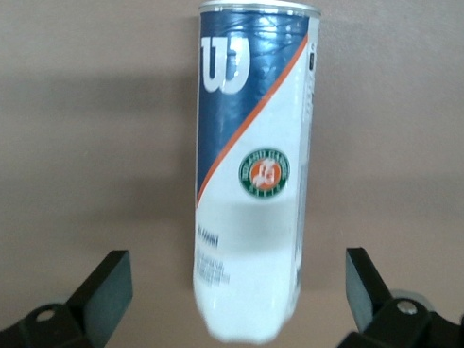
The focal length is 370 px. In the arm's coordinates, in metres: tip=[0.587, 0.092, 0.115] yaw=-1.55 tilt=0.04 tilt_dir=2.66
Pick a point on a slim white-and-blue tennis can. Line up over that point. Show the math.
Slim white-and-blue tennis can: at (252, 179)
Going straight down, the gripper lands at: (244, 217)
Offset right in the picture ≈ 0.004 m
Offset up in the picture ≈ 0.023 m
Picture right, in the arm's axes = (cos(yaw), sin(yaw)) = (cos(-1.55), sin(-1.55)) = (0.021, -1.000)
Picture up, in the arm's axes = (-sin(yaw), cos(yaw)) = (1.000, 0.021)
Move = offset right × picture right + offset up × picture up = 0.004 × (0.021, -1.000) + 0.023 × (1.000, 0.021) = (0.023, -0.004) m
Target = tip + move = (0.587, 0.092) + (0.023, -0.004) = (0.610, 0.088) m
Length of the move = √(0.023² + (-0.004)²) = 0.023 m
Lined up to begin with (within 0.02 m)? 0.023 ≥ 0.02, so no
